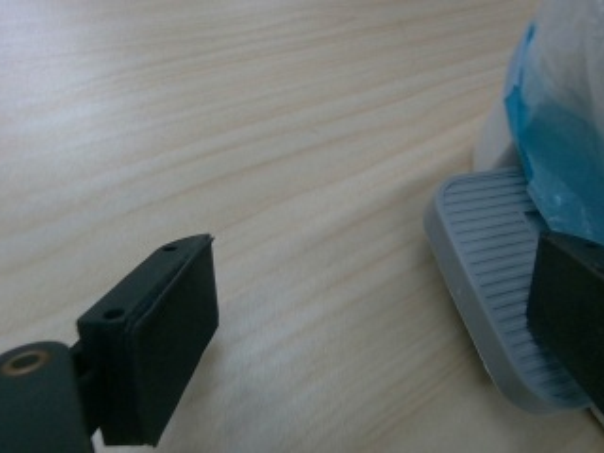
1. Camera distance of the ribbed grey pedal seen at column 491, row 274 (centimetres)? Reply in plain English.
Approximately 9.9 cm.
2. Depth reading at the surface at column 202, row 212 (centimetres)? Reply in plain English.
Approximately 13.8 cm.
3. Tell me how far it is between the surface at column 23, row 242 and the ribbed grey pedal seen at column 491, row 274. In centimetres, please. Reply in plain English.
That's roughly 13.0 cm.
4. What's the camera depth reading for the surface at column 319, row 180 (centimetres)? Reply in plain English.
Approximately 15.2 cm.
